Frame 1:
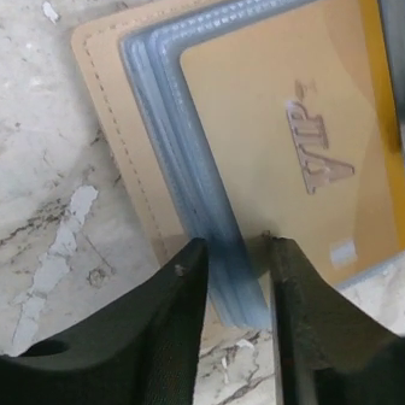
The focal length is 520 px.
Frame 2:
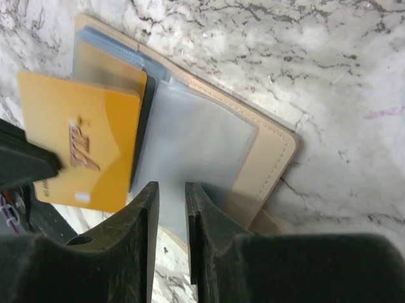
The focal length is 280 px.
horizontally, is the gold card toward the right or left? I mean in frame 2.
left
